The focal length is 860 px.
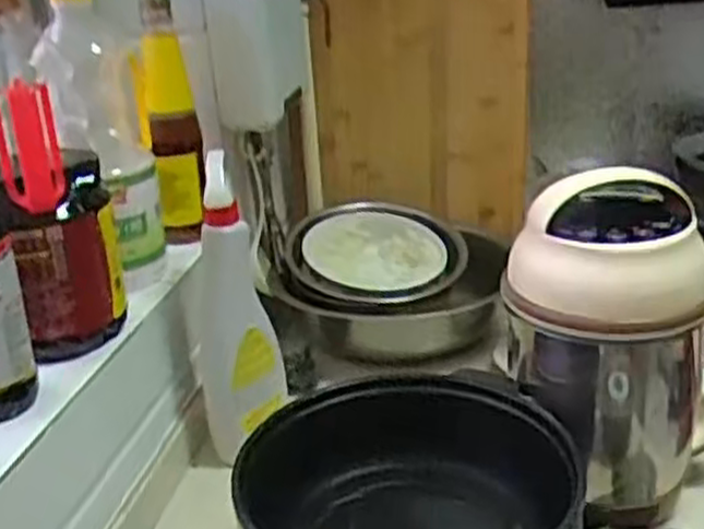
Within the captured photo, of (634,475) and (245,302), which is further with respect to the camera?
(245,302)

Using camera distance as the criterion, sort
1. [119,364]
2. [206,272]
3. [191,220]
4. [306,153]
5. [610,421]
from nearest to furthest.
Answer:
[610,421] < [206,272] < [191,220] < [119,364] < [306,153]

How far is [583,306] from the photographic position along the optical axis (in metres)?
0.64

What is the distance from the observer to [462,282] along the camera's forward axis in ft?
3.52

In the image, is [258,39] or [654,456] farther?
[258,39]

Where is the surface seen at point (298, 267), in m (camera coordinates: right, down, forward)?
(-0.070, 0.004, 1.121)

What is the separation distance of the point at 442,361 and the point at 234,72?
0.44m

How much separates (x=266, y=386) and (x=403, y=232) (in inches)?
17.51

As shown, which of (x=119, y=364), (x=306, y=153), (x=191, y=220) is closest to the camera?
(x=191, y=220)

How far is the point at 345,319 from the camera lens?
39.58 inches

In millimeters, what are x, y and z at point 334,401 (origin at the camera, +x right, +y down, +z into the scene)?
(-15, 115, 720)

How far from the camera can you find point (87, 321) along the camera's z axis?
73.3 centimetres

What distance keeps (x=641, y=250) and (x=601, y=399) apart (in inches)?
6.64

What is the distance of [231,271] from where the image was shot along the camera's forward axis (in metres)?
0.82

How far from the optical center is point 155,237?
91.0cm

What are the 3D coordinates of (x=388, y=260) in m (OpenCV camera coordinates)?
(0.052, -0.006, 1.253)

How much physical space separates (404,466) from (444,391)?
0.07 m

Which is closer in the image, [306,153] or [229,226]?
[229,226]

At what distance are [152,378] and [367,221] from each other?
382mm

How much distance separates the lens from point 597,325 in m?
0.65

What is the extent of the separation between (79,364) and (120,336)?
0.176 feet

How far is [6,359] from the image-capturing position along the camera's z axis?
623mm

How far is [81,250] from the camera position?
28.46 inches
